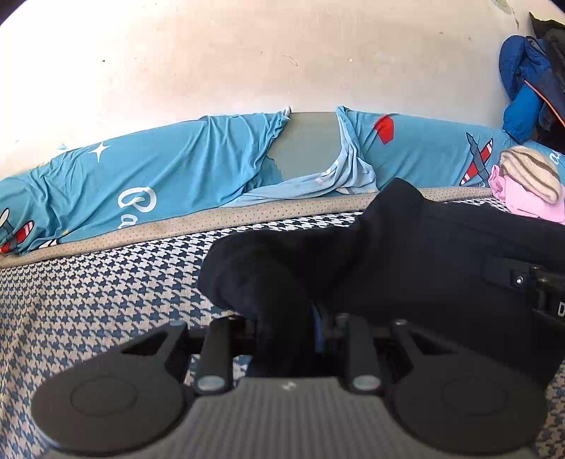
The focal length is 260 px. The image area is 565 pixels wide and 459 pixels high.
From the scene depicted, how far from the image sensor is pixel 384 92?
1.663ft

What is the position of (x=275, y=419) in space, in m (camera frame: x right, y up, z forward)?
(-0.003, -0.038, 0.048)

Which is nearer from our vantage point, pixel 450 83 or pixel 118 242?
pixel 118 242

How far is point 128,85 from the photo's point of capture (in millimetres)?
385

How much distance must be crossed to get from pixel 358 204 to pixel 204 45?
0.434 meters

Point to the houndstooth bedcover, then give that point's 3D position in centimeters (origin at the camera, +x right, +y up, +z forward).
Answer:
(88, 300), at (-27.7, -7.8, 28.2)

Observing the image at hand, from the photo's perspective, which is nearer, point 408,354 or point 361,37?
point 408,354

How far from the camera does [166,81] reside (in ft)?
1.328

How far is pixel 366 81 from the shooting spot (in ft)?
1.604

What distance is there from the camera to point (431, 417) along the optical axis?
4.4 cm

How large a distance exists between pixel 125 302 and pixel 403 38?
2.502ft

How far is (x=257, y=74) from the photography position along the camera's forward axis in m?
0.443

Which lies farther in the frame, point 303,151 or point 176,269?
point 303,151

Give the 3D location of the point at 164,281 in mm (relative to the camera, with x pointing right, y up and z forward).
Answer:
(-163, -48, 317)

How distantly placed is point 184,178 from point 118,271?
0.622 feet

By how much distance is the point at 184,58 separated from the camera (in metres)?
0.391

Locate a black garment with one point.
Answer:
(405, 254)

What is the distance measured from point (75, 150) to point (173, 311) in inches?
15.92

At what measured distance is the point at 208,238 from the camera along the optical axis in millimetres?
396
